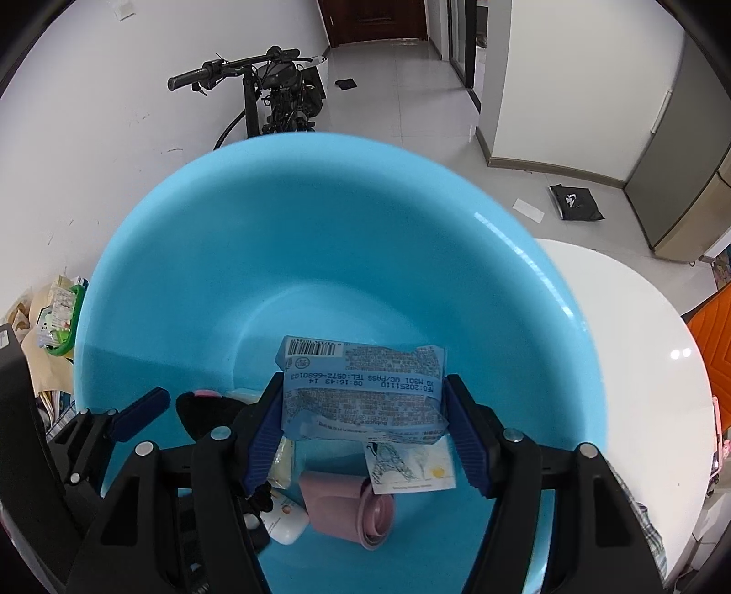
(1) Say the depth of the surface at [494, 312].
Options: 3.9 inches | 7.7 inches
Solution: 3.9 inches
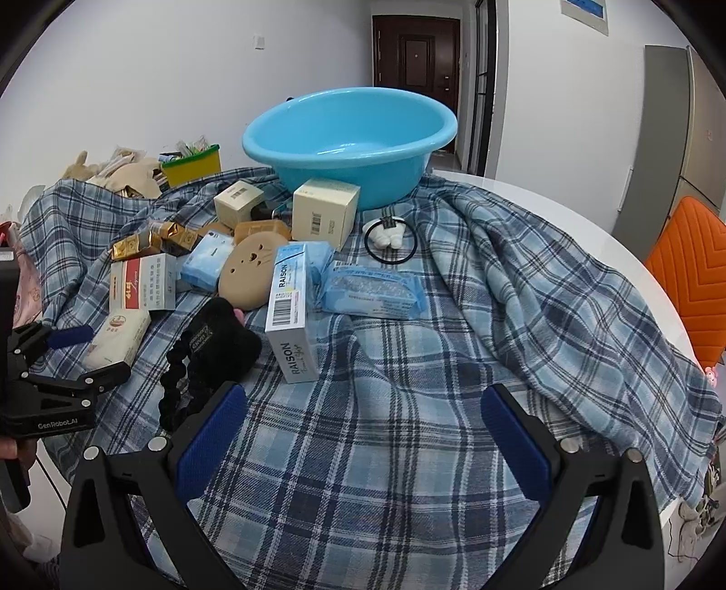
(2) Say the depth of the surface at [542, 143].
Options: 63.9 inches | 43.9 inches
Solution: 43.9 inches
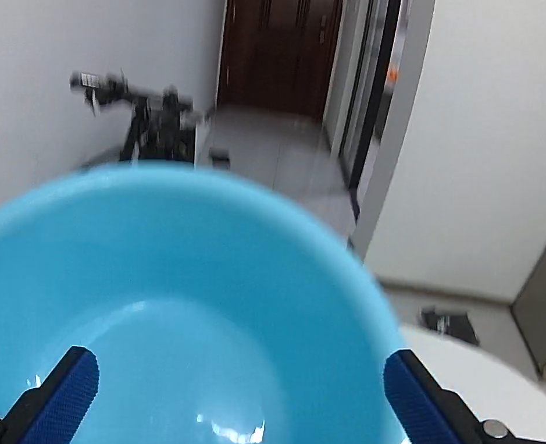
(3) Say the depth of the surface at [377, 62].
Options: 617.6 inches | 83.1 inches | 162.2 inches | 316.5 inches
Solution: 83.1 inches
